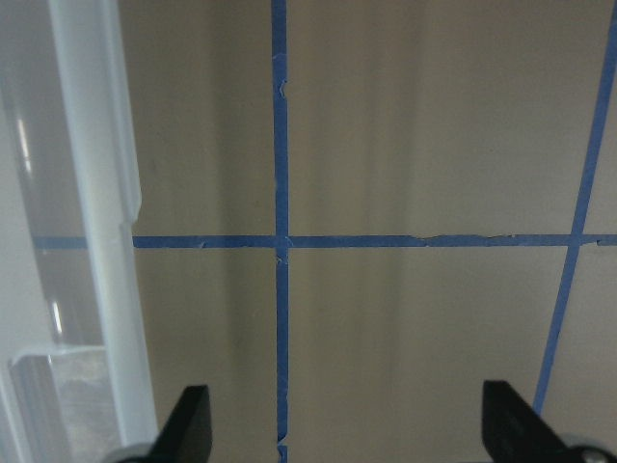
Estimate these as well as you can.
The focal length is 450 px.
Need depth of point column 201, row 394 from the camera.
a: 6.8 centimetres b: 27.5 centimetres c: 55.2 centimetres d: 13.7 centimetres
d
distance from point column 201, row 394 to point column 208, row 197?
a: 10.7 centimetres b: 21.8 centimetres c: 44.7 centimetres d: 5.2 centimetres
b
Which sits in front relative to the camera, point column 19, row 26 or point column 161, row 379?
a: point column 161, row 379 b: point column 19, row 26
b
